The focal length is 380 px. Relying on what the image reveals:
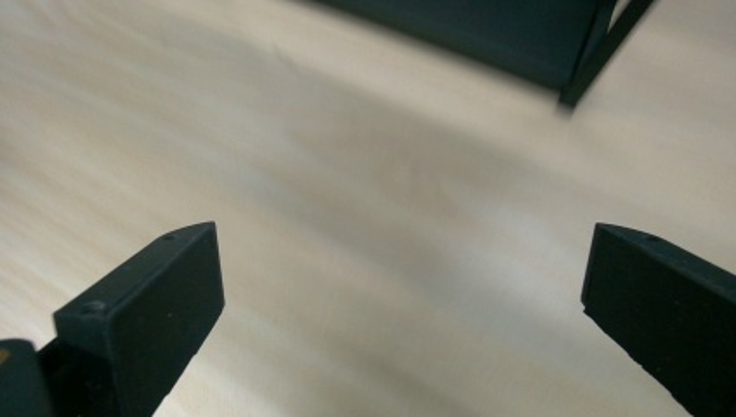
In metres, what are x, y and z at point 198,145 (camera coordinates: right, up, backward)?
(-0.123, 0.047, -0.275)

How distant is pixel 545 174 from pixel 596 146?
55 mm

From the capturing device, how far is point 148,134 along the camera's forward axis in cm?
27.7

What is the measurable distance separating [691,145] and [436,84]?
20.8 centimetres

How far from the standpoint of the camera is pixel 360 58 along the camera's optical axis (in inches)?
12.87

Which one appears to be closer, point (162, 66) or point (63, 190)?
point (63, 190)

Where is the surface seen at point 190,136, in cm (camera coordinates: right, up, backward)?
(-13.1, 5.4, -27.9)

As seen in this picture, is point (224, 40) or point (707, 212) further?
point (224, 40)

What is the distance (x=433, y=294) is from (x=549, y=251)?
0.086m

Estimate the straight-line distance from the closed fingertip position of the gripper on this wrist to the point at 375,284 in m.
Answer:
0.119

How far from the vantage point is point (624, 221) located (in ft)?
0.847

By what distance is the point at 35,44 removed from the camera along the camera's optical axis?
0.314m

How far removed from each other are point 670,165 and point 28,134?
0.477 metres

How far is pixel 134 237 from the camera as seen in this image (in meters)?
0.242

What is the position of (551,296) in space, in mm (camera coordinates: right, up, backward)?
(113, -53, -229)

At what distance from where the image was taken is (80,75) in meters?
0.300

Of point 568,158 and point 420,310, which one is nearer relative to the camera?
point 420,310

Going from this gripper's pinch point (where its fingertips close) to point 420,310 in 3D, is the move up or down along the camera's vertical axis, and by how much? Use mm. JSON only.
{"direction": "down", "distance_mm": 50}

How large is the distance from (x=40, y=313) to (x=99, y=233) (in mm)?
54

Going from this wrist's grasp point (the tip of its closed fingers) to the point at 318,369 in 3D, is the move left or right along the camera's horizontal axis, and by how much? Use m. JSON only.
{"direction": "left", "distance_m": 0.035}

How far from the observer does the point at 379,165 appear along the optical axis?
27.3 centimetres

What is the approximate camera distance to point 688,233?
257 mm

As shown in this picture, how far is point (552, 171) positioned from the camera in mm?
276

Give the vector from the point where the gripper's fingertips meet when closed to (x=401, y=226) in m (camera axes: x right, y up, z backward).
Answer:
(0.014, -0.003, -0.138)

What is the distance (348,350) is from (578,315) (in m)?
0.141
